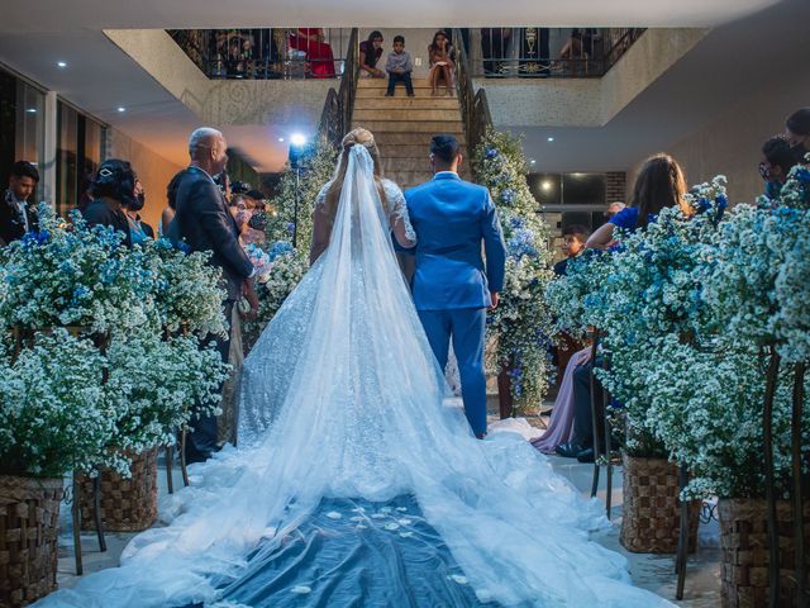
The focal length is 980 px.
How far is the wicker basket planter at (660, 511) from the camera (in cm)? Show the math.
Edge pixels: (659, 458), (659, 554)
Real size ≈ 34.7 cm
Size in pixels = 554 - 458 = 96 px
Depth = focal length × real size / size in pixels = 980 × 34.7 / 96 = 354.2 cm
